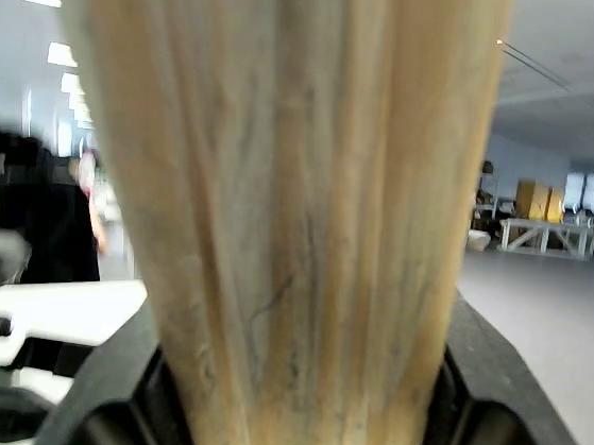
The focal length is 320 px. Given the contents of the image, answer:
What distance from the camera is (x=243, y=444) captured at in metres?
0.06

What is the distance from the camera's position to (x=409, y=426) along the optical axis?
0.195 ft

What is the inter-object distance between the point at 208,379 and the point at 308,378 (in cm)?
1.8

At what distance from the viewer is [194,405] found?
0.06 meters

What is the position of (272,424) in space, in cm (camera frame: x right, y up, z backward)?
(-0.5, -3.9, -6.1)

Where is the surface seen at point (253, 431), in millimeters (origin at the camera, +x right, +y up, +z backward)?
(-9, -41, -61)

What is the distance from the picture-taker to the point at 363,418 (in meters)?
0.06

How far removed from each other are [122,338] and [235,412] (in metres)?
0.03

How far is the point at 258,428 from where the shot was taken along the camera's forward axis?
0.06 meters

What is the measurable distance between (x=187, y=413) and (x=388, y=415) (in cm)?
3.8

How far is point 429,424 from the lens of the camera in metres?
0.06

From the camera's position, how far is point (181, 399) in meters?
0.06

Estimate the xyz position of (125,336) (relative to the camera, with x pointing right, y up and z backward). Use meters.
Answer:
(-0.034, -0.023, -0.063)

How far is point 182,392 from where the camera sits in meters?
0.06

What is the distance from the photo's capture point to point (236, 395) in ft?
0.19
